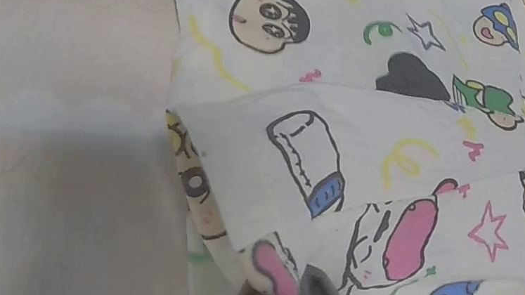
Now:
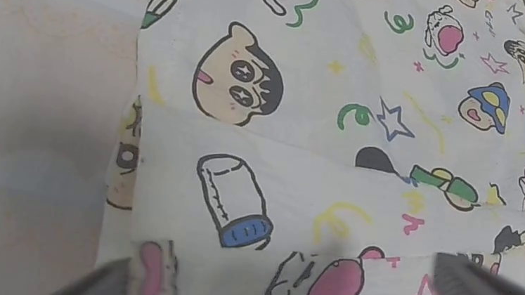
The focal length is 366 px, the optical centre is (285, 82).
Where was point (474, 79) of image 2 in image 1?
[485, 0]
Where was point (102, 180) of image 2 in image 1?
[160, 118]
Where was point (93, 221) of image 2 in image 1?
[159, 154]
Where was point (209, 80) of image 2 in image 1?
[243, 20]
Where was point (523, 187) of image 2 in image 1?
out of view
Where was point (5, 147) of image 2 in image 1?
[71, 99]
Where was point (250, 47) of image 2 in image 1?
out of view
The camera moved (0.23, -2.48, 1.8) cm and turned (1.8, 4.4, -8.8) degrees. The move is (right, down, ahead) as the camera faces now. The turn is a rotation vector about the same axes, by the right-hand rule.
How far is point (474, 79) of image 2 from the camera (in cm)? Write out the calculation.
In image 1: (485, 0)
Lens distortion: too large to triangulate
Estimated depth ≈ 24.2 cm
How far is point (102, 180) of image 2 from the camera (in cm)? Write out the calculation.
In image 1: (160, 118)
Lens distortion: too large to triangulate
Estimated depth ≈ 11.6 cm
